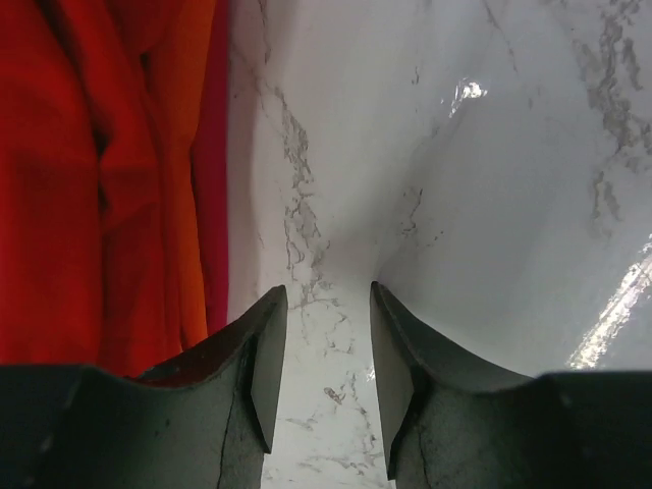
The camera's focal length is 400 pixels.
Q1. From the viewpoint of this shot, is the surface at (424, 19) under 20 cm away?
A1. yes

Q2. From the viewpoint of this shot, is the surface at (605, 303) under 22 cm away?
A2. yes

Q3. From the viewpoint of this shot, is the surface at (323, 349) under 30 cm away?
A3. yes

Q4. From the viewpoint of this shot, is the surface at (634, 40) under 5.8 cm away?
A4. no

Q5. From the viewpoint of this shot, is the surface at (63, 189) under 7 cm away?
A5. no

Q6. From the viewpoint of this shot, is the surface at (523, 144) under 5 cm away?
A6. no

